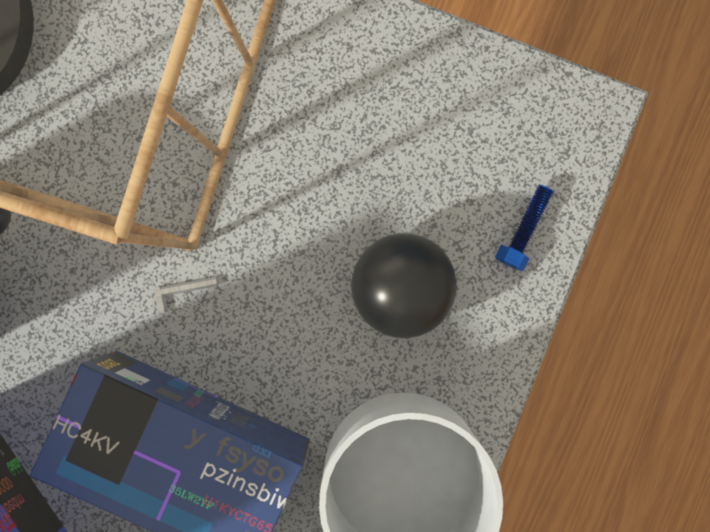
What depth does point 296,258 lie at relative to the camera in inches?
23.06

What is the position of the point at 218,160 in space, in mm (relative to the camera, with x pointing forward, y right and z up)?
(579, -76, 59)

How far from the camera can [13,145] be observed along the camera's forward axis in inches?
23.06

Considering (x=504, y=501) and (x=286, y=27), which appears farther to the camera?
(x=504, y=501)

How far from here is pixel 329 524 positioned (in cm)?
51.2

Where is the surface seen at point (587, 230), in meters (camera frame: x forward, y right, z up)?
(0.586, 0.132, 0.020)

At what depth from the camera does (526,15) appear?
4.734 feet

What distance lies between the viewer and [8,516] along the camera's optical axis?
530mm

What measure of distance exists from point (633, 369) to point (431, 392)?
927 millimetres

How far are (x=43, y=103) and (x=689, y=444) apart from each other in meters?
1.12

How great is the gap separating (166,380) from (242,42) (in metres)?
0.18

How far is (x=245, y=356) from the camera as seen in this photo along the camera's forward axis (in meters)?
0.59

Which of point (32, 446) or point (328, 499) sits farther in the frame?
point (32, 446)

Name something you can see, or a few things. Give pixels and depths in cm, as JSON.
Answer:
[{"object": "box", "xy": [168, 452], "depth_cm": 50.7}, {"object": "ball", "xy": [404, 285], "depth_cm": 52.9}]

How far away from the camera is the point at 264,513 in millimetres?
507

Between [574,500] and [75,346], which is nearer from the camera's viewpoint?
[75,346]

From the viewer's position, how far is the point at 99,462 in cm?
50.7

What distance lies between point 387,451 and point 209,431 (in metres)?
0.12
